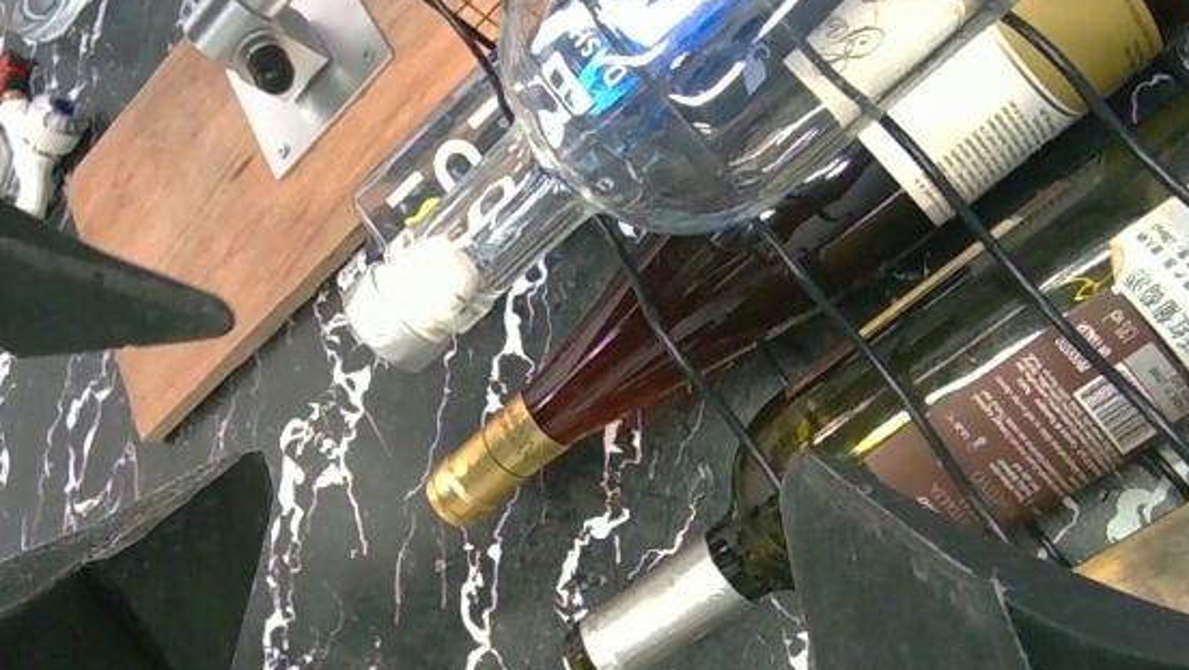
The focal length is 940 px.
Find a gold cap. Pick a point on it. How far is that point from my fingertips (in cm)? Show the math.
Where the fingertips would meet: at (524, 466), depth ≈ 14.9 cm
Gold cap: at (479, 475), depth ≈ 38.1 cm
Forward = object depth - fingertip depth = 38.1 - 14.9 = 23.2 cm
Right of the fingertips ≈ -2.1 cm
Down from the fingertips ≈ 3.3 cm
Distance = √(forward² + right² + down²) = √(23.2² + (-2.1)² + 3.3²) = 23.5 cm
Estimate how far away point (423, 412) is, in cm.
46.7
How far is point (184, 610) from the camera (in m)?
0.113
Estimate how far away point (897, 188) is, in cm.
29.6
